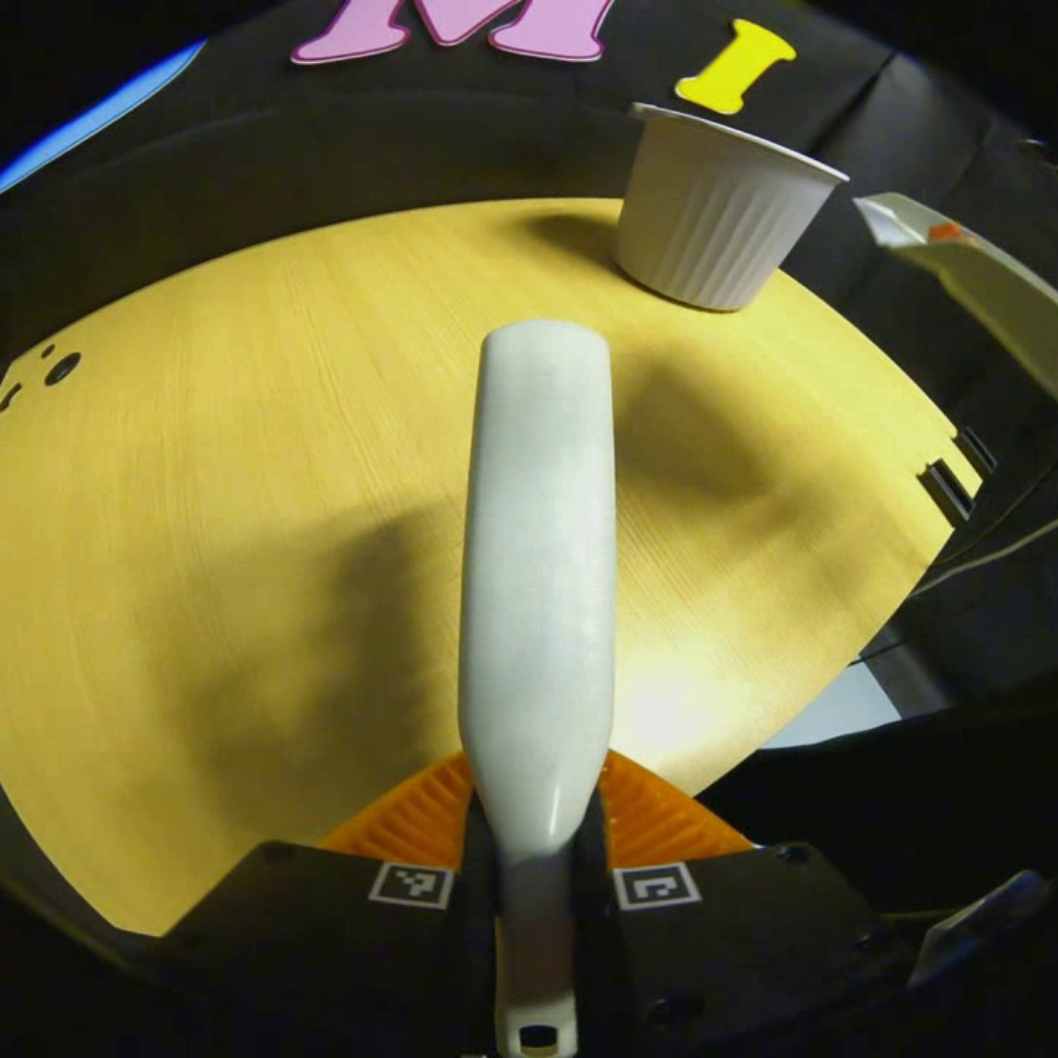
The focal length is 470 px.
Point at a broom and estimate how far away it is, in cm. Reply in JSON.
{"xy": [540, 588], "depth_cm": 10.6}
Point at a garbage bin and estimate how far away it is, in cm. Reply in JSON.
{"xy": [719, 209], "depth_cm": 29.1}
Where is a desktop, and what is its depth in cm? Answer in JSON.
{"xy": [216, 588], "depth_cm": 21.8}
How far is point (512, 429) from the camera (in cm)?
12.0
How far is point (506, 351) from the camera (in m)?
0.13
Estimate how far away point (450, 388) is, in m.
0.31
